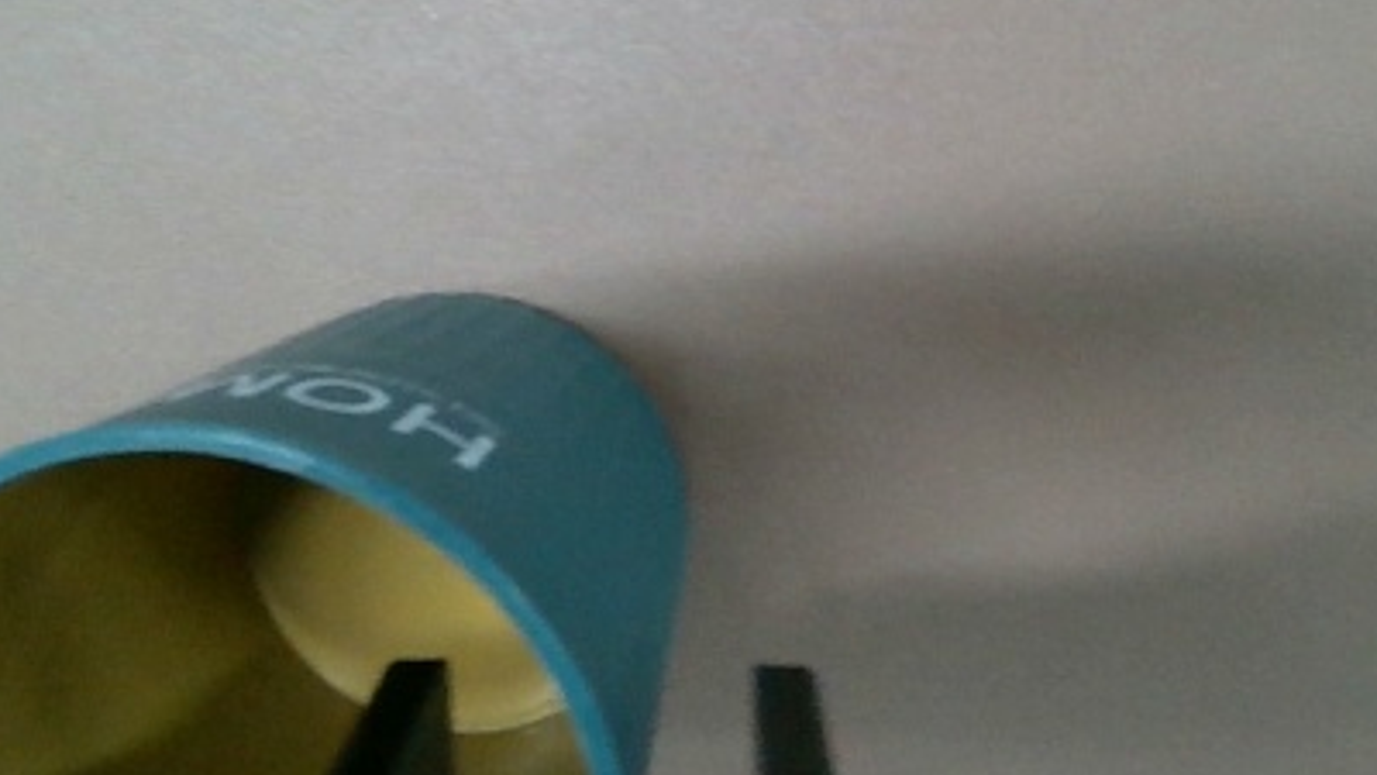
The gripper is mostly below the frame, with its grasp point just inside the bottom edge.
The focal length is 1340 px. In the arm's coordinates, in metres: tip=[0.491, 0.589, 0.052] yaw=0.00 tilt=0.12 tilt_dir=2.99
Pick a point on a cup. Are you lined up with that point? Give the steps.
Cup: pixel (129, 632)
Spot straight below the gripper: (664, 589)
Error right in the image ≈ -0.070 m
Error up in the image ≈ 0.006 m, after correcting for the viewing angle (in raw pixels, the point is below the landing spot)
Image right, in the arm's axes = (cos(yaw), sin(yaw)) = (cos(0.00), sin(0.00)) = (1.000, 0.000)
Image up, in the arm's axes = (-sin(yaw), cos(yaw)) = (0.000, 1.000)
Move = error right · image right + error up · image up = -0.070 · (1.000, 0.000) + 0.006 · (0.000, 1.000) = (-0.070, 0.006) m
Goal = tip + move = (0.491, 0.589) + (-0.070, 0.006) = (0.421, 0.595) m
Distance to move = √((-0.070)² + 0.006²) = 0.070 m
Lined up (within 0.02 m)? 0.070 ≥ 0.02, so no
